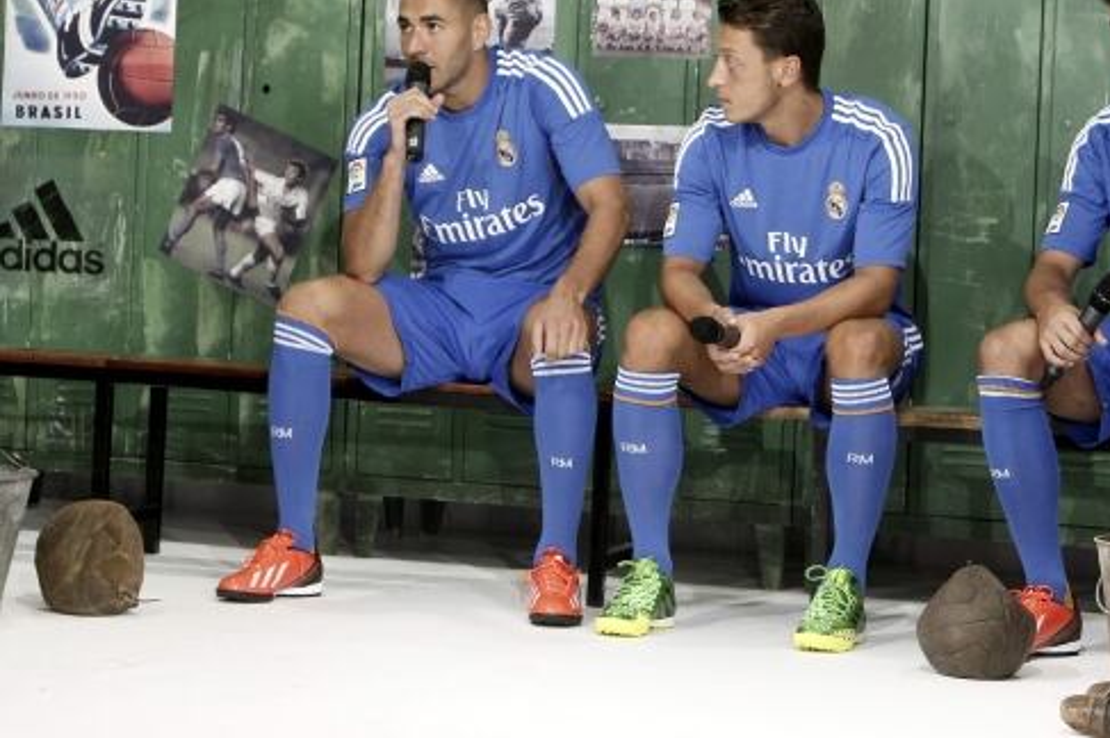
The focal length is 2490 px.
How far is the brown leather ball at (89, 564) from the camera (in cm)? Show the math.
Endpoints: (91, 498), (91, 616)
Actual size ≈ 20.4 cm
Apparent size = 616 - 498 = 118 px
Distance from the camera = focal length * actual size / apparent size = 2490 * 20.4 / 118 = 430.5 cm
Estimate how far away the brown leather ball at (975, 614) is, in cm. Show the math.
Endpoints: (916, 626), (1035, 626)
Actual size ≈ 19.2 cm
Apparent size = 1035 - 916 = 119 px
Distance from the camera = focal length * actual size / apparent size = 2490 * 19.2 / 119 = 401.7 cm
